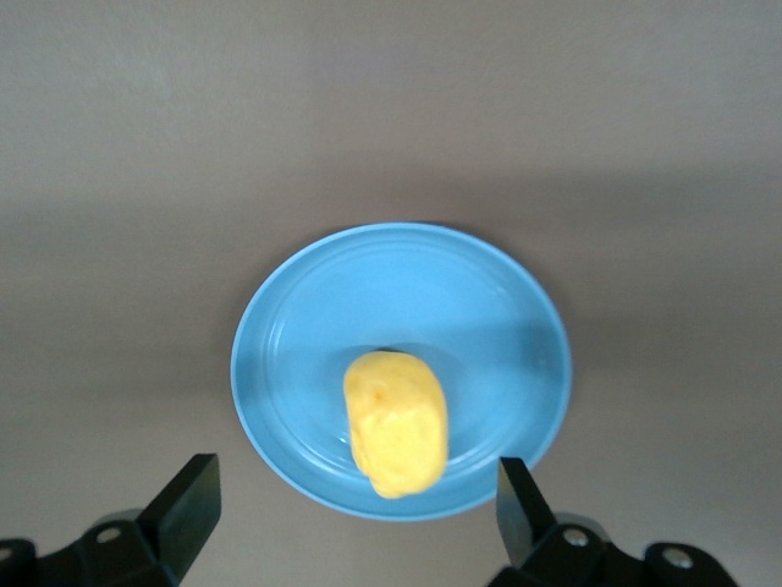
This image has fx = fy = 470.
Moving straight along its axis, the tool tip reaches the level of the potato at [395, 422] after 0.093 metres.
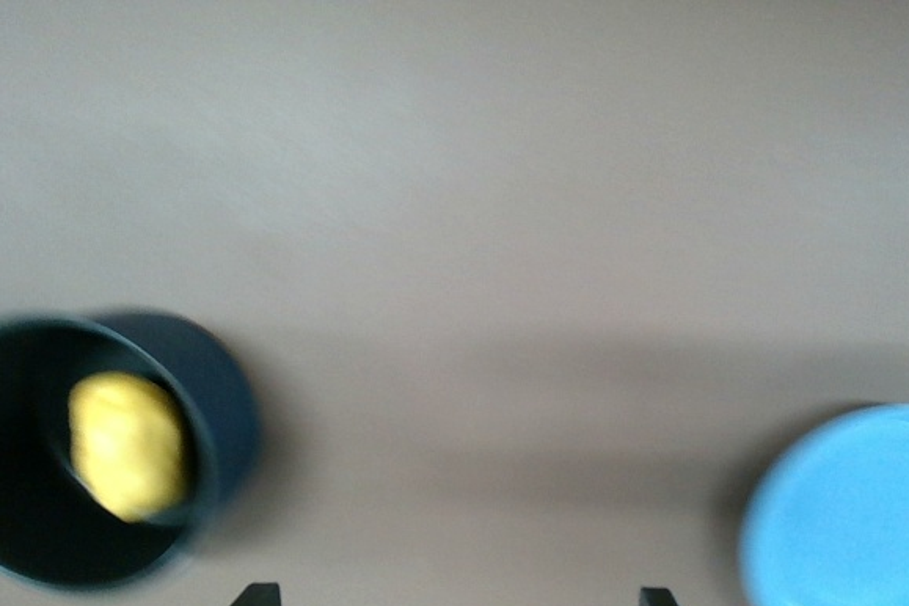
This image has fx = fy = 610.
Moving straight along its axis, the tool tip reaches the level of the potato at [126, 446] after 0.214 metres.
